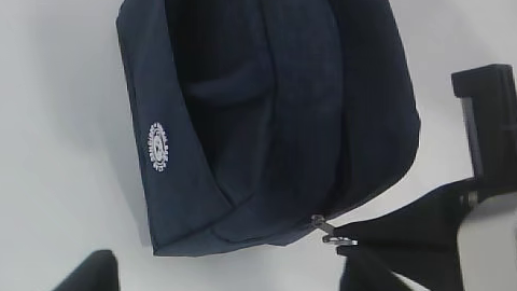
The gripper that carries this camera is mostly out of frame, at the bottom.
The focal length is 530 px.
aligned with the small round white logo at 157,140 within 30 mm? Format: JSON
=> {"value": false}
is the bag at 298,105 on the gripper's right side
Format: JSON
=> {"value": true}
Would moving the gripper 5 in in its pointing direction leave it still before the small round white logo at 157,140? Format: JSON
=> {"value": true}
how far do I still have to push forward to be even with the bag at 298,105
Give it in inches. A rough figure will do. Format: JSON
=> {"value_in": 6}
